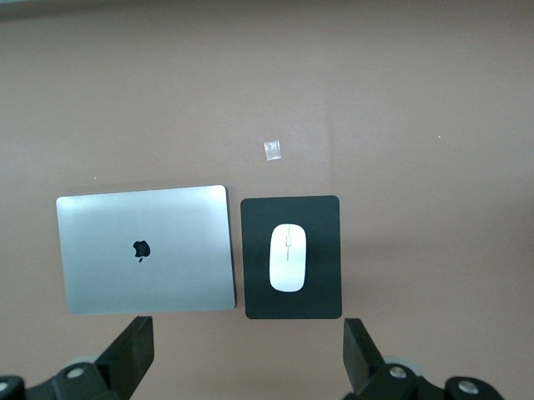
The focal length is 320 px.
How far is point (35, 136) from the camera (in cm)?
56.3
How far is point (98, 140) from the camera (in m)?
0.553
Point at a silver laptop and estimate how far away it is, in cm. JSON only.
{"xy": [143, 252], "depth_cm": 55.1}
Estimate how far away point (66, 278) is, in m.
0.570
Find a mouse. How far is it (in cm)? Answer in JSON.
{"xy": [288, 237], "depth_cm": 52.0}
